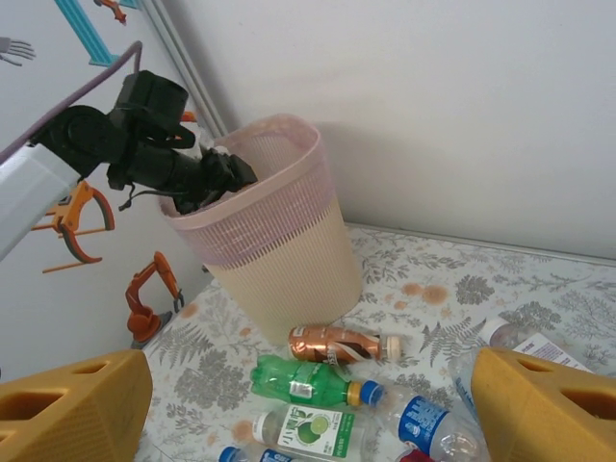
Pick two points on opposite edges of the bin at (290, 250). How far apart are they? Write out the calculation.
Actual span ≈ 21.7 cm
Edge pixels: (217, 280), (332, 183)
Span in the image = √((332 − 217)² + (280 − 183)²) = 150 px
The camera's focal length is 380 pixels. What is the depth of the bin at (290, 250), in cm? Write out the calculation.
Depth = focal length × actual span / span in the image = 380 × 21.7 / 150 = 55.0 cm
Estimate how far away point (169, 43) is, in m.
0.776
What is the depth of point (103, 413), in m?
0.075
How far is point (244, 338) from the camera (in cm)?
69.4
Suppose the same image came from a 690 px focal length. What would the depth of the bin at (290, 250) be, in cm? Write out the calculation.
Depth = focal length × actual span / span in the image = 690 × 21.7 / 150 = 99.8 cm
